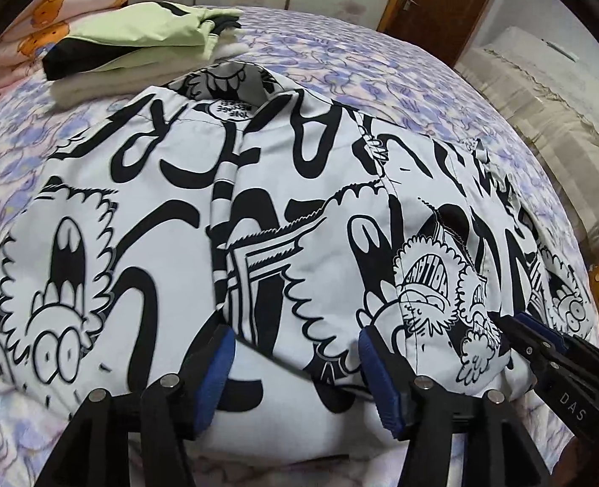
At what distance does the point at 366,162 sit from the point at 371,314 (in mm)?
106

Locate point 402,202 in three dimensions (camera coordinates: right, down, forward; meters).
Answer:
(0.066, -0.027, 0.156)

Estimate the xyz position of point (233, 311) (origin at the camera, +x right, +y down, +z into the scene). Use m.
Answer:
(-0.035, 0.035, 0.129)

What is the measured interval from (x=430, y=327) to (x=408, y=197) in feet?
0.28

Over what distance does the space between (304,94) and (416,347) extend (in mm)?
211

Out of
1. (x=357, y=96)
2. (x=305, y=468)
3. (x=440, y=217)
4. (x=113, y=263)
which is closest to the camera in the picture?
(x=305, y=468)

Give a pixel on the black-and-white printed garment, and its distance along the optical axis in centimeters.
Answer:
(253,215), 15.2 centimeters

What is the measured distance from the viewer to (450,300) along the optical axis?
12.9 centimetres

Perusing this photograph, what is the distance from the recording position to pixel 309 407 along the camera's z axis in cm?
11.0

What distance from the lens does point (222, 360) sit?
93mm

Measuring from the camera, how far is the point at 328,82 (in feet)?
1.14

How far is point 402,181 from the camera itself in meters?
0.17

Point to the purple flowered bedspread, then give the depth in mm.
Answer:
(401, 84), 441 mm

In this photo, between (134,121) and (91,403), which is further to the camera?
(134,121)

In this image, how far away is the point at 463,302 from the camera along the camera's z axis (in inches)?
5.06

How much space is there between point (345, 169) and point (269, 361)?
0.13 m

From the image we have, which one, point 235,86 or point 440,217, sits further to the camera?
point 235,86

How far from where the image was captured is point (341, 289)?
0.14m

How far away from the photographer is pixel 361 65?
17.78 inches
